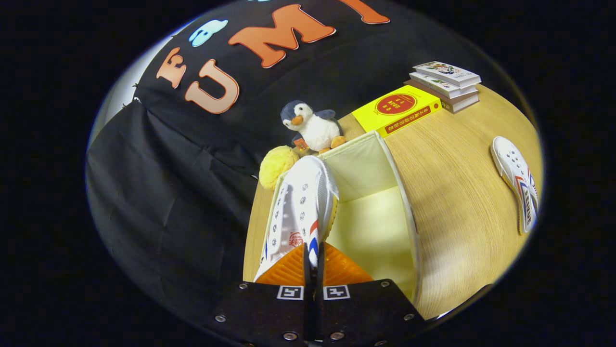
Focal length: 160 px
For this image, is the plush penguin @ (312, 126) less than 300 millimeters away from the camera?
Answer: nope
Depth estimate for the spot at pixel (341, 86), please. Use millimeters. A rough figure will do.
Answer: about 549 millimeters
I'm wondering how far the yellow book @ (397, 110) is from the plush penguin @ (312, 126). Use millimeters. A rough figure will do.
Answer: about 266 millimeters
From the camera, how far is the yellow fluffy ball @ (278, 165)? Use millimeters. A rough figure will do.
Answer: about 494 millimeters
